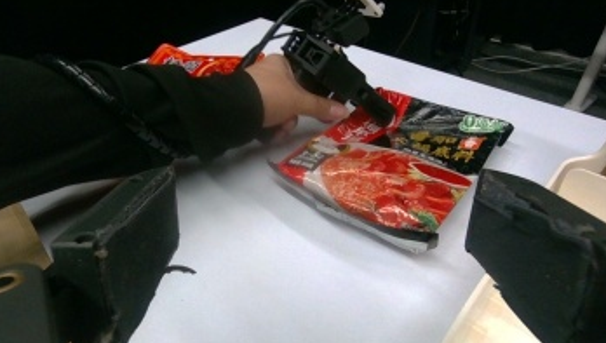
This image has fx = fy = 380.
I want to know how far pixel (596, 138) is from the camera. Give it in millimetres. About 391 millimetres from the camera.
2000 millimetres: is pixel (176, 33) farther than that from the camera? no
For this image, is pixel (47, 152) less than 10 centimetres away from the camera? no
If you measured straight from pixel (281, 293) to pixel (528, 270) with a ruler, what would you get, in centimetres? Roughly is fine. Straight line: 21 centimetres.
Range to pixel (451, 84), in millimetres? 495 millimetres.
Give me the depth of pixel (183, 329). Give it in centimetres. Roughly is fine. 25 centimetres or so.
